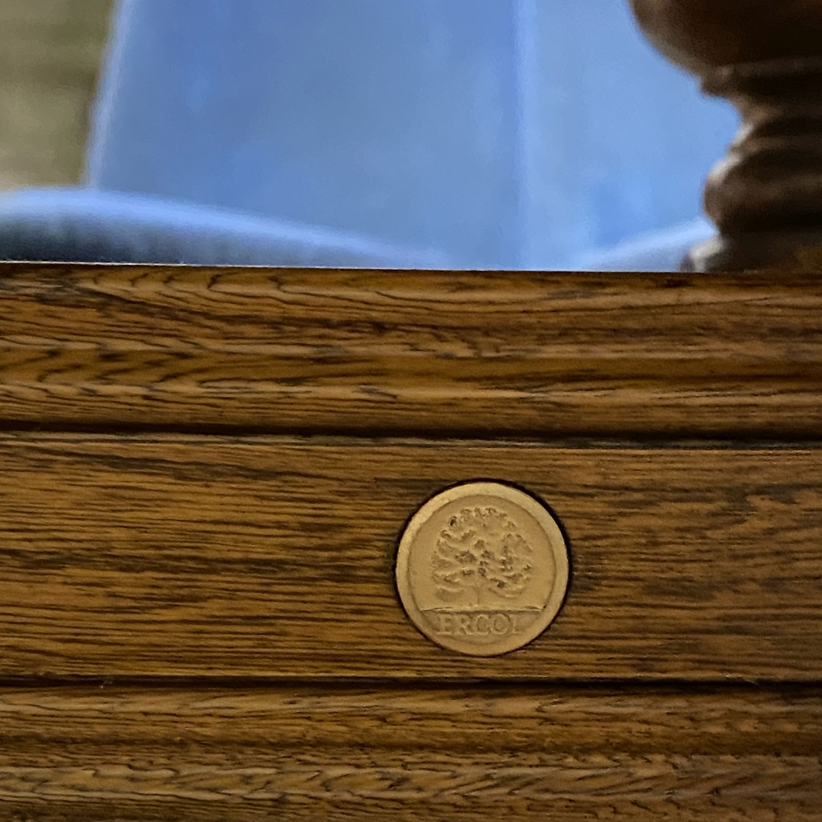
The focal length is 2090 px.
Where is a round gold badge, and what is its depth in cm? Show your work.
Location: (483, 569)
Edges: (458, 651), (508, 487)
Span in the image = sqrt((508 - 458)^2 + (651 - 487)^2) = 171 px
Actual span ≈ 2.0 cm
Distance = focal length * actual span / span in the image = 2090 * 2.0 / 171 = 24.4 cm
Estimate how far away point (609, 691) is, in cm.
24.5
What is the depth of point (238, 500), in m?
0.240
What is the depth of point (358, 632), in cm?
24.4
